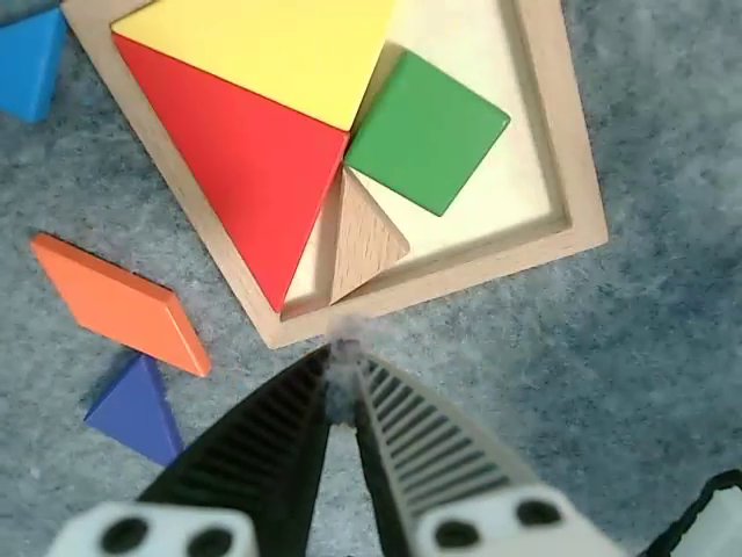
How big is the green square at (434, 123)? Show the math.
Actual span ≈ 3.5 cm
Edges: (395, 190), (458, 83)
Span in pixels = √((458 - 395)² + (190 - 83)²) = 124 px
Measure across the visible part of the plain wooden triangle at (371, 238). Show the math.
Actual span ≈ 2.3 cm
Edges: (337, 235), (407, 242)
Span in pixels = √((407 - 337)² + (242 - 235)²) = 70 px
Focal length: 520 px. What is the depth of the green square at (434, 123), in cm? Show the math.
Distance from the camera = focal length × actual span / span in pixels = 520 × 3.5 / 124 = 14.7 cm
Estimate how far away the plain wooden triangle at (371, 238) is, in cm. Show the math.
Distance from the camera = focal length × actual span / span in pixels = 520 × 2.3 / 70 = 17.1 cm
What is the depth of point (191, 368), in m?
0.200
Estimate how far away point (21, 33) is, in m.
0.144
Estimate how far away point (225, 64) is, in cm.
14.4
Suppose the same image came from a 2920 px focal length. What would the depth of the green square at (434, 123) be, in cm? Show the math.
Distance from the camera = focal length × actual span / span in pixels = 2920 × 3.5 / 124 = 82.4 cm
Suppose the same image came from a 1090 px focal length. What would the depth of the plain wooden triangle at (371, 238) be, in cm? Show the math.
Distance from the camera = focal length × actual span / span in pixels = 1090 × 2.3 / 70 = 35.8 cm
